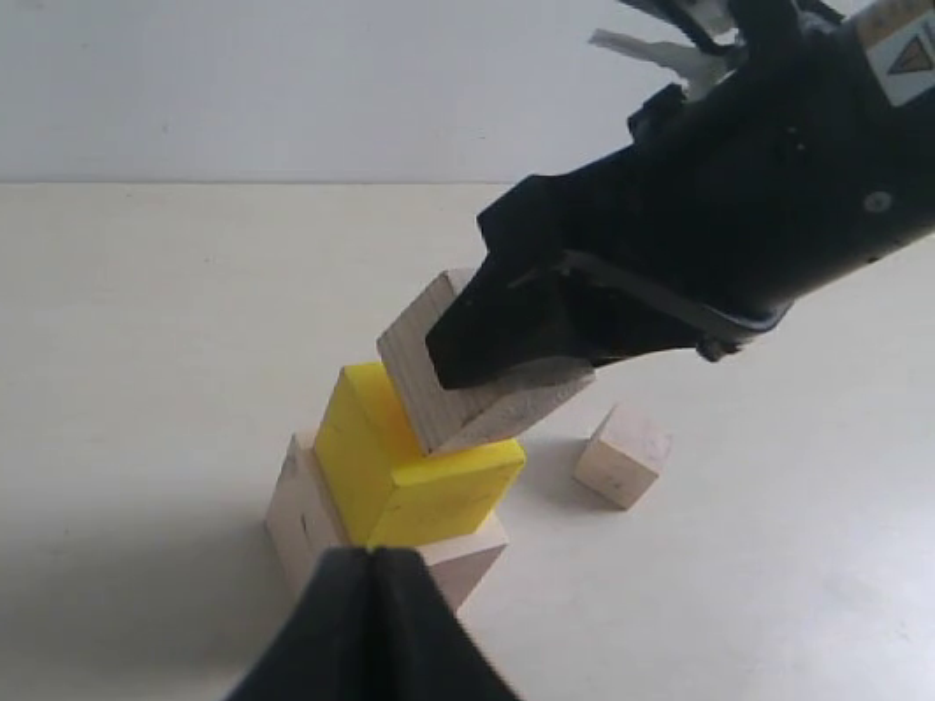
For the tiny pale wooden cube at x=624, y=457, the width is 43 mm.
